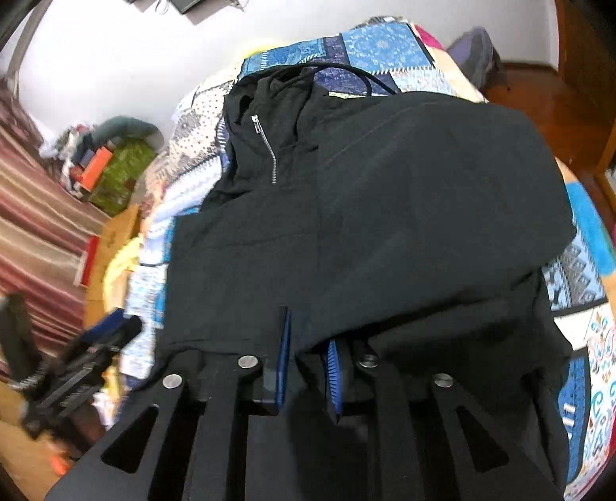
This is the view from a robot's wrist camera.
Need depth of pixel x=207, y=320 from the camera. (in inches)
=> 9.9 in
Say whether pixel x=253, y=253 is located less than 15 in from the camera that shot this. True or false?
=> True
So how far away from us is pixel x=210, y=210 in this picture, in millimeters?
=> 367 mm
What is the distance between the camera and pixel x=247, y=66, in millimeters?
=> 538 mm
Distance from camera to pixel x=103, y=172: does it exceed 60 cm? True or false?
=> True
